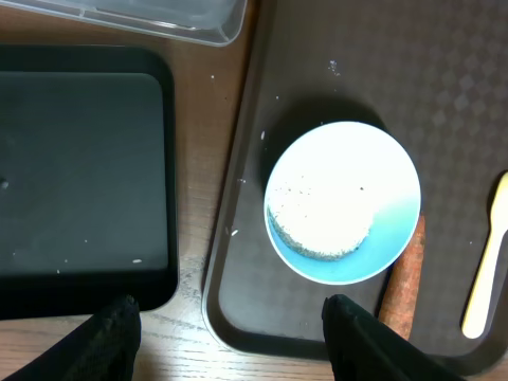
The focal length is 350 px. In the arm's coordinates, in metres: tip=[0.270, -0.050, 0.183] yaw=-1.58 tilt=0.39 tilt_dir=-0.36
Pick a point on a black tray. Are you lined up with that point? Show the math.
Black tray: at (32, 227)
Going straight down, the gripper lands at: (195, 209)
Gap right in the picture ≈ -0.129 m
Gap up in the picture ≈ -0.013 m
Picture right, in the arm's axes = (cos(yaw), sin(yaw)) = (cos(-1.58), sin(-1.58)) = (-0.009, -1.000)
Picture up, in the arm's axes = (-sin(yaw), cos(yaw)) = (1.000, -0.009)
Move = gap right * picture right + gap up * picture up = -0.129 * (-0.009, -1.000) + (-0.013) * (1.000, -0.009) = (-0.012, 0.129) m
Target = tip + move = (0.270, -0.050) + (-0.012, 0.129) = (0.258, 0.079) m
Distance to move = sqrt((-0.012)^2 + 0.129^2) = 0.130 m
Lined up (within 0.02 m)? 0.130 >= 0.02, so no
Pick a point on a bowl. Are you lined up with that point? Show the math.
Bowl: at (345, 157)
Going straight down, the gripper lands at: (195, 209)
Gap right in the picture ≈ 0.121 m
Gap up in the picture ≈ 0.045 m
Picture right, in the arm's axes = (cos(yaw), sin(yaw)) = (cos(-1.58), sin(-1.58)) = (-0.009, -1.000)
Picture up, in the arm's axes = (-sin(yaw), cos(yaw)) = (1.000, -0.009)
Move = gap right * picture right + gap up * picture up = 0.121 * (-0.009, -1.000) + 0.045 * (1.000, -0.009) = (0.044, -0.121) m
Target = tip + move = (0.270, -0.050) + (0.044, -0.121) = (0.314, -0.171) m
Distance to move = sqrt(0.044^2 + (-0.121)^2) = 0.129 m
Lined up (within 0.02 m)? 0.129 >= 0.02, so no
